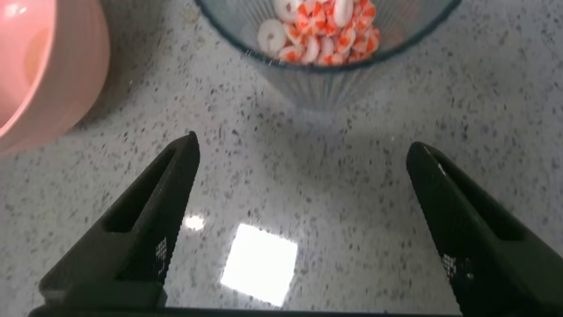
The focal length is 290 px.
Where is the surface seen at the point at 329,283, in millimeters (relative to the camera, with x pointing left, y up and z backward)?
(-32, -78, -182)

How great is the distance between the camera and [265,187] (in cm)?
18.8

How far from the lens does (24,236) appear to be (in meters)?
0.214

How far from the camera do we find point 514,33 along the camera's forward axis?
16.7 cm

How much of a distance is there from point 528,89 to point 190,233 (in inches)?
8.98

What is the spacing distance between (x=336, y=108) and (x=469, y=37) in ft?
0.294

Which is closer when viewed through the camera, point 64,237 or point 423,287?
point 423,287

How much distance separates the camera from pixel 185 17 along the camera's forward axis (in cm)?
19.6

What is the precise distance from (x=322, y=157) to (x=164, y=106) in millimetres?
114

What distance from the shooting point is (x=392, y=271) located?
0.579 ft

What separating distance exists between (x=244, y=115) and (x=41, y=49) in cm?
15.9

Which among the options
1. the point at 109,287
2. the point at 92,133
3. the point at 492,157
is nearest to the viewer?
the point at 109,287

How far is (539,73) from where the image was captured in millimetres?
165

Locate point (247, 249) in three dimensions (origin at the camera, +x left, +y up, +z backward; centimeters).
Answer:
(2.1, -5.8, -19.0)

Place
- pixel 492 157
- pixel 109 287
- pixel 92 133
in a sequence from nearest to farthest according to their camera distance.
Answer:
pixel 109 287
pixel 492 157
pixel 92 133

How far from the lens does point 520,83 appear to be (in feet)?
0.545

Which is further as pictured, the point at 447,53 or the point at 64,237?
the point at 64,237

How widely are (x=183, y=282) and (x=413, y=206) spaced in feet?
0.526

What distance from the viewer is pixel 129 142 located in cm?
20.2

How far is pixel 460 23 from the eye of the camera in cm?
17.1

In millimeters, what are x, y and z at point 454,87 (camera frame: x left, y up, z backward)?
(-106, 45, -171)

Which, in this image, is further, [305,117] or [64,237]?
[64,237]

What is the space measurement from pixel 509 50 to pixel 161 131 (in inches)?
8.86
